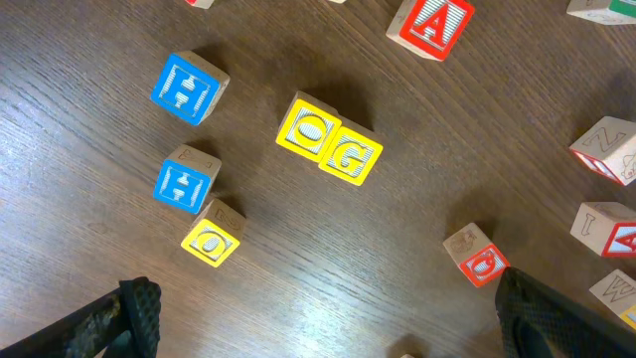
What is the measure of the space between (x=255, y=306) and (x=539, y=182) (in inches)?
10.01

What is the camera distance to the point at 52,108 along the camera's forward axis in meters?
0.212

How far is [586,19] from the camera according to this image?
20.2 centimetres

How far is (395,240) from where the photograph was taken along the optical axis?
0.263m

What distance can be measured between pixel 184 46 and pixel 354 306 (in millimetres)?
246

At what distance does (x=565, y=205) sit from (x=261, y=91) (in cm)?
25.2

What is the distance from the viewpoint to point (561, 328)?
0.215 ft

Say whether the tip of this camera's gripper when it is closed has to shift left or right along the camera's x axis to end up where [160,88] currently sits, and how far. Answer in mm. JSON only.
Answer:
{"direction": "left", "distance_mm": 87}

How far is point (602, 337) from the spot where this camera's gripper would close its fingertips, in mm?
65

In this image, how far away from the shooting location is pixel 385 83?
8.39 inches

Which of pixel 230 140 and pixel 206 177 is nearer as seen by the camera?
pixel 206 177

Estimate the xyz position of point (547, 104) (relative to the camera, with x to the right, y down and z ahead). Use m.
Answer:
(0.160, -0.052, 0.223)

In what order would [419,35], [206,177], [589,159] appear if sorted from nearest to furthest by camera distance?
[419,35]
[206,177]
[589,159]

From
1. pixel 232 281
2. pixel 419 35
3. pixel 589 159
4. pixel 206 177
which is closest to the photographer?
pixel 419 35

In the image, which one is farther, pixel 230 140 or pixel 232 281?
pixel 232 281

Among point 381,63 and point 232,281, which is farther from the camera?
point 232,281

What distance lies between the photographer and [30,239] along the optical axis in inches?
9.89

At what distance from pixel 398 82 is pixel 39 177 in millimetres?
263

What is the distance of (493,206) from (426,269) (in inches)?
2.98

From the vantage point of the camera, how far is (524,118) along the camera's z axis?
8.90 inches

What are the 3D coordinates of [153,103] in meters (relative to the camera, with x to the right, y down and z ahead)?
(-0.109, -0.050, 0.213)

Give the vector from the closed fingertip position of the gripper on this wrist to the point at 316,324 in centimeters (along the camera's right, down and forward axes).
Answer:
(0.0, 10.0, 20.2)

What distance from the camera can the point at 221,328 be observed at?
11.59 inches

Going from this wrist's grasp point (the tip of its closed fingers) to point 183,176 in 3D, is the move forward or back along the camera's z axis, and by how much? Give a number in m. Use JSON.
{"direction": "forward", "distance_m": 0.104}

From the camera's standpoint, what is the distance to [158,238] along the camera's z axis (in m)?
0.254

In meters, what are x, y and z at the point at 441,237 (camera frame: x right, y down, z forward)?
(0.101, 0.047, 0.263)

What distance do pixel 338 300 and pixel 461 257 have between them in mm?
112
